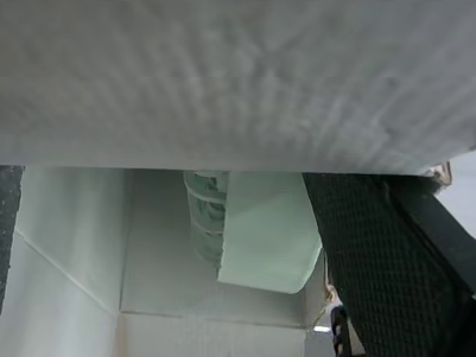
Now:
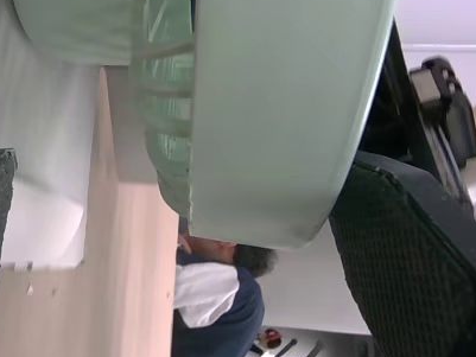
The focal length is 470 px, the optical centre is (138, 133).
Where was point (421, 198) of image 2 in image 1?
on the gripper
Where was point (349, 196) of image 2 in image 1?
on the gripper
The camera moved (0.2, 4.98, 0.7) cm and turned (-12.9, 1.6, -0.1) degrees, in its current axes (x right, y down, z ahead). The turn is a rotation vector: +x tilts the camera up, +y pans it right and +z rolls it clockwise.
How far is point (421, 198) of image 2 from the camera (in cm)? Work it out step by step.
Same point in image 1: it moves with the camera, so can't triangulate
Depth ≈ 6.9 cm
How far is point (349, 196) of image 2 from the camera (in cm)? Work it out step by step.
Same point in image 1: it moves with the camera, so can't triangulate
Depth ≈ 8.2 cm
